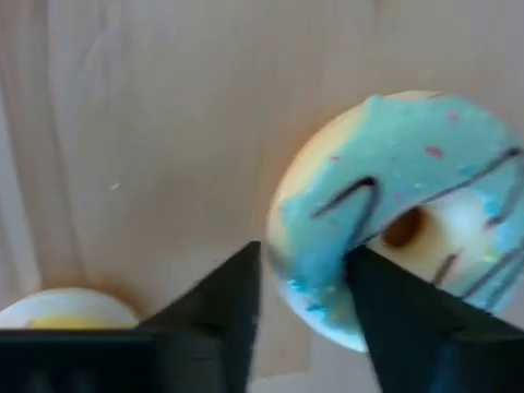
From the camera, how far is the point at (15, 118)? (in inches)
4
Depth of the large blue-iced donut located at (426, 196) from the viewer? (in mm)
94
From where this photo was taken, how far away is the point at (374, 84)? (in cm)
12
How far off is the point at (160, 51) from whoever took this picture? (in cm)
11
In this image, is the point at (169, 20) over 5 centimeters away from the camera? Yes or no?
yes
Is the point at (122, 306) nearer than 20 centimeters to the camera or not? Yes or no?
yes
